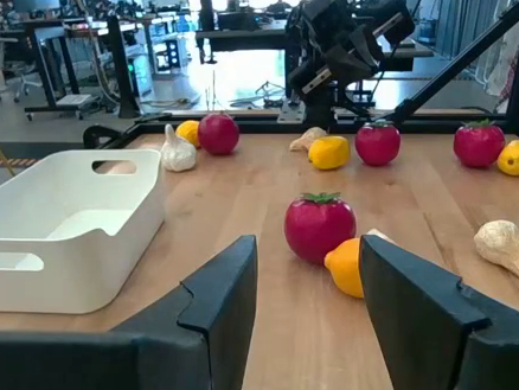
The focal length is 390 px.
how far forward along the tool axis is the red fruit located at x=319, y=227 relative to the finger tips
around 225mm
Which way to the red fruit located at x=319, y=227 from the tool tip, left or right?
right
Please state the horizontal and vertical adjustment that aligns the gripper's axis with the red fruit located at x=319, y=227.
right by 30mm / down by 95mm
